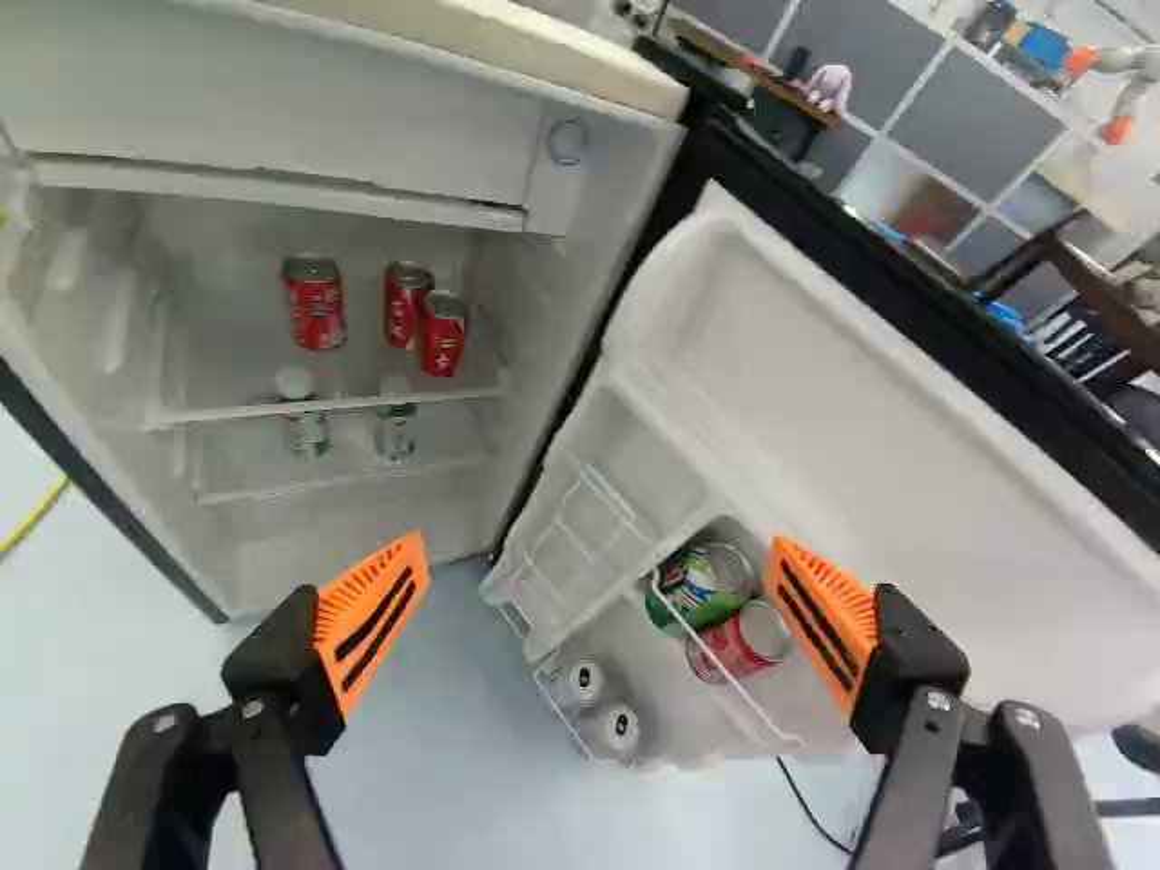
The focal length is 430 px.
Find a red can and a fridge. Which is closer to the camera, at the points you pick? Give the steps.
Red can: pixel (312, 280), depth: about 46.7 cm
Fridge: pixel (702, 357), depth: about 37.7 cm
Compare the depths: 37.7 < 46.7
Closer: fridge
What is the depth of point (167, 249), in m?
0.523
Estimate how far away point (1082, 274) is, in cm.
186.4
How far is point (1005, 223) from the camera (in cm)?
286.5
